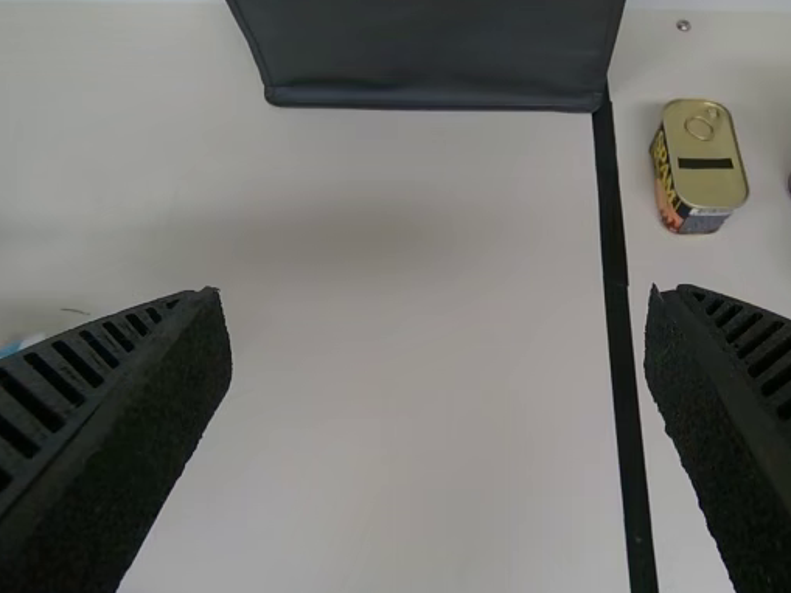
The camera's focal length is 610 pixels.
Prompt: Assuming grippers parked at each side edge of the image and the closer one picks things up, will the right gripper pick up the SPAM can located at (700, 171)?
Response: Yes.

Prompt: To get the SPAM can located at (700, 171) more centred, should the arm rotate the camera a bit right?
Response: Yes.

